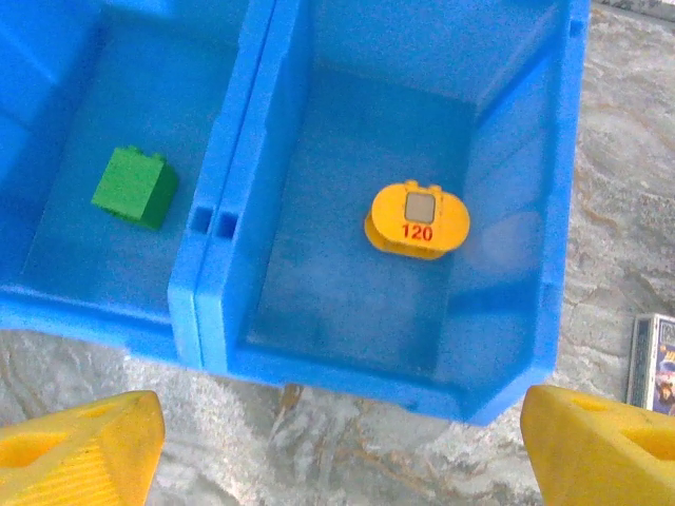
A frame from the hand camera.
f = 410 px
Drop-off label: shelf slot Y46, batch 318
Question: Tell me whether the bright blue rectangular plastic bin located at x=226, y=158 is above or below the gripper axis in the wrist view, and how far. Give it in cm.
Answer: 3.4 cm up.

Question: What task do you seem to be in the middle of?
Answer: Sorting small toy blocks into bins

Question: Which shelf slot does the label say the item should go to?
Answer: Slot Y46

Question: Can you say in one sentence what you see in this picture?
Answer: Two blue plastic bins sit side by side on a grey marbled surface, one holding a green block and the other a yellow rounded piece, with yellow gripper fingers at the bottom corners.

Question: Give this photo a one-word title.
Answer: Sorting

